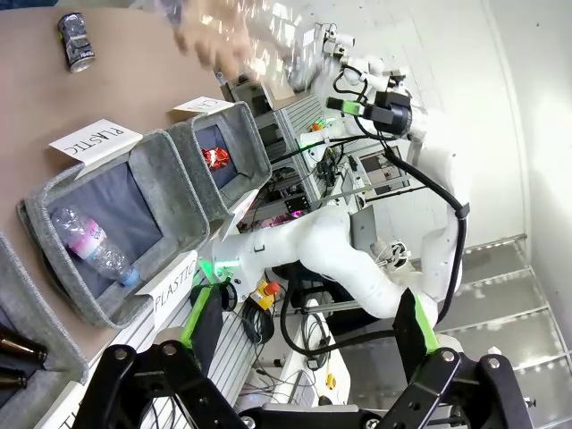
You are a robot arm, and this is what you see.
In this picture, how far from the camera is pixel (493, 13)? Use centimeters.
Approximately 195.2 cm.
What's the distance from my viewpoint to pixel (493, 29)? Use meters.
Approximately 2.034 m.
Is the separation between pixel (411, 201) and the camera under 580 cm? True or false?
True.
